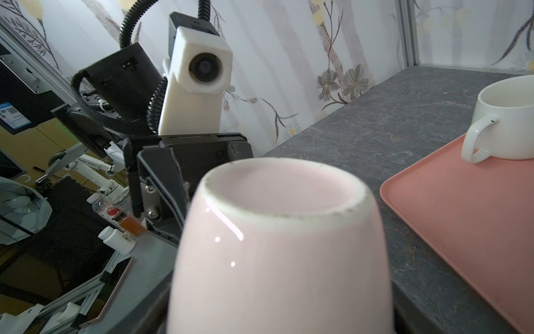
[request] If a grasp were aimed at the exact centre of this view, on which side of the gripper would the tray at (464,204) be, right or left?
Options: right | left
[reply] right
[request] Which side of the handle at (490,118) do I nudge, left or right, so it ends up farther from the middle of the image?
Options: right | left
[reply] left
